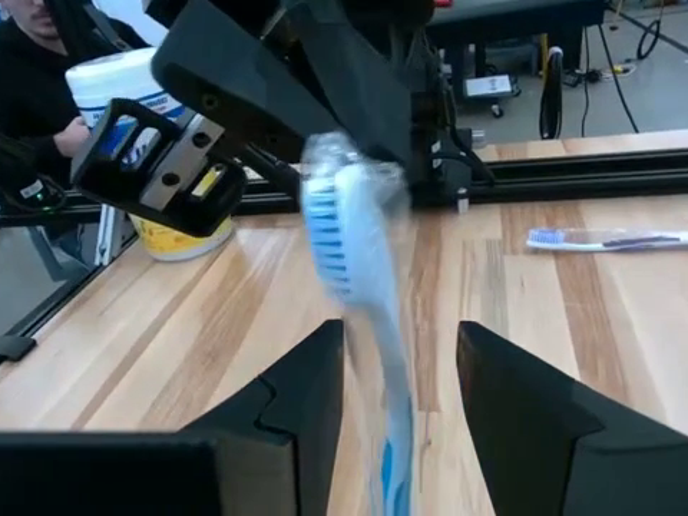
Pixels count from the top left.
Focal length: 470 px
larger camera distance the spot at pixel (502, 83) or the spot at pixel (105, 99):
the spot at pixel (502, 83)
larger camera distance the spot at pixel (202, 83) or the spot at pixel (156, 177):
the spot at pixel (156, 177)
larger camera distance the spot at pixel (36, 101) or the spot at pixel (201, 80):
the spot at pixel (36, 101)
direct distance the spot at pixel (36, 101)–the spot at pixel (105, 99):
99.3cm
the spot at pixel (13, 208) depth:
70.6cm
